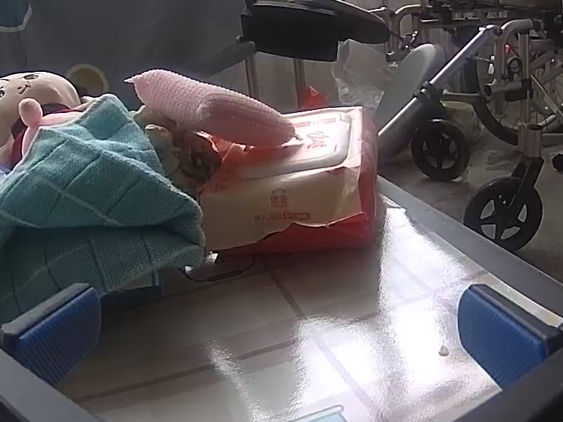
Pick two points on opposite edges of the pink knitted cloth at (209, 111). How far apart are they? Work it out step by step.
Physical span: about 3.4 cm
Endpoints: (204, 132), (217, 86)
Apparent span = sqrt((217 - 204)^2 + (132 - 86)^2) = 48 px
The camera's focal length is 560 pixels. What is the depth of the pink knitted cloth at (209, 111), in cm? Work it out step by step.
Depth = focal length * physical span / apparent span = 560 * 3.4 / 48 = 39.7 cm
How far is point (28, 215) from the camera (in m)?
0.31
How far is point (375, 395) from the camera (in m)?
0.25
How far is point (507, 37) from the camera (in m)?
1.00
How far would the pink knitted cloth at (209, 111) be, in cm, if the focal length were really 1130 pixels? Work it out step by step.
Depth = focal length * physical span / apparent span = 1130 * 3.4 / 48 = 80.0 cm
